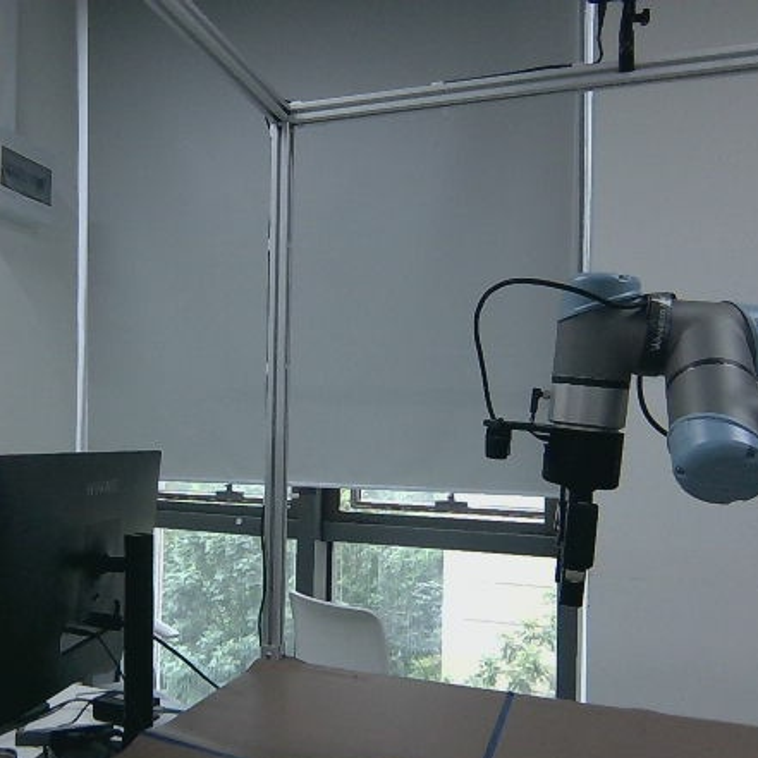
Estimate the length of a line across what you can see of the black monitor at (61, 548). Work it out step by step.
Actual size ≈ 31.4 cm
Endpoints: (56, 691), (65, 454)
Apparent size = √((65 - 56)² + (691 - 454)²) = 237 px
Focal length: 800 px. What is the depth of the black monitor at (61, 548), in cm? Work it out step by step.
Depth = focal length · actual size / apparent size = 800 · 31.4 / 237 = 106.0 cm
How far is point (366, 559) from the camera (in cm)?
276.1
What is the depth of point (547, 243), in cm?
237.7
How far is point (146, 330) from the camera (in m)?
2.817
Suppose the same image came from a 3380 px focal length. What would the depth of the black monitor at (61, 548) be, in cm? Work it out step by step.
Depth = focal length · actual size / apparent size = 3380 · 31.4 / 237 = 447.8 cm
